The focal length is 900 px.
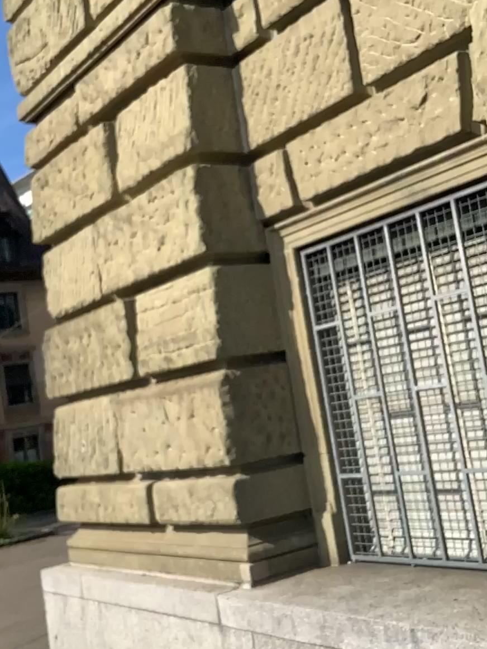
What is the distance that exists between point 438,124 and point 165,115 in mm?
1582

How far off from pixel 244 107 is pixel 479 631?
2621 mm

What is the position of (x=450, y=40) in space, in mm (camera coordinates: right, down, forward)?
(767, -1054, 3347)

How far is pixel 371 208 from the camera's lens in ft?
12.6

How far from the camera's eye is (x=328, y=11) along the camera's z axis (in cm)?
392

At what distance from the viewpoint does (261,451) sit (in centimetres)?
428

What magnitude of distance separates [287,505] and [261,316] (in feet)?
2.99

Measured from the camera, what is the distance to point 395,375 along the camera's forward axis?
4.09 metres

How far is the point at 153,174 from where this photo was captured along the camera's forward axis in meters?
4.60

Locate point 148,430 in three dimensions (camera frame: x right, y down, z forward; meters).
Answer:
(-0.49, 0.55, 4.68)

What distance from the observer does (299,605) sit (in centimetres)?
365

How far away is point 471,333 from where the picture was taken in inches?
145

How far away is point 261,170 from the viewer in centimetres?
435

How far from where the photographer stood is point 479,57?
9.55 feet

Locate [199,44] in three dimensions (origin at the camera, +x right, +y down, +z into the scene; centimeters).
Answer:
(-22, -138, 442)
